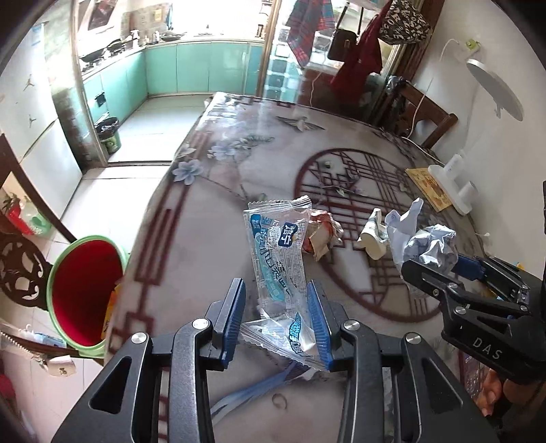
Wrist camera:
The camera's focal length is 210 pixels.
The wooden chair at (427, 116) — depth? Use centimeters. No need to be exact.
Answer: 64 cm
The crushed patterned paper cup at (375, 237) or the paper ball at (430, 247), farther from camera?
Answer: the crushed patterned paper cup
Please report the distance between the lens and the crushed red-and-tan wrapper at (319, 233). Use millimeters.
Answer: 251 mm
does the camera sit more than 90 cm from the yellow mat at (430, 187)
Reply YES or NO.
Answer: NO
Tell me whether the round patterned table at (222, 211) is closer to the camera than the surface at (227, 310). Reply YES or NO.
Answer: NO
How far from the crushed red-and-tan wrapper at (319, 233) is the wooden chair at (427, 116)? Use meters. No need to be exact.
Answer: 0.89 m
